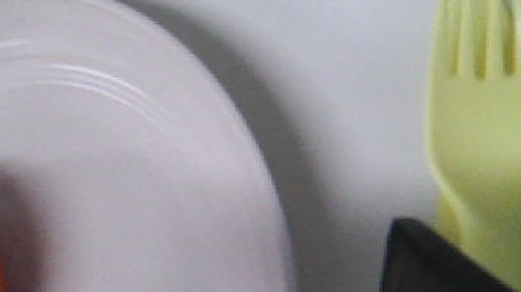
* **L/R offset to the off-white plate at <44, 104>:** 1.8 in left
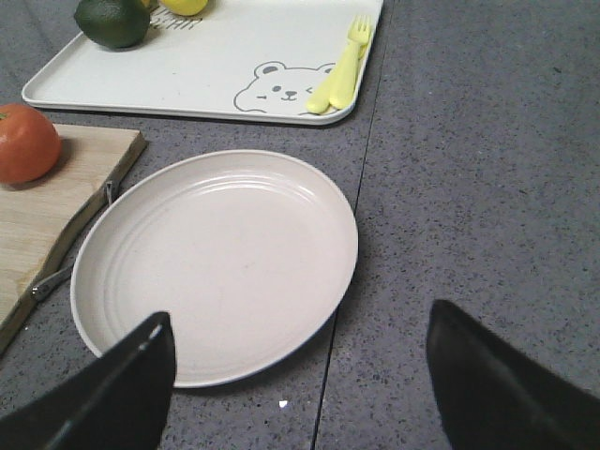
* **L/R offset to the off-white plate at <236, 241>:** 2.0 in left
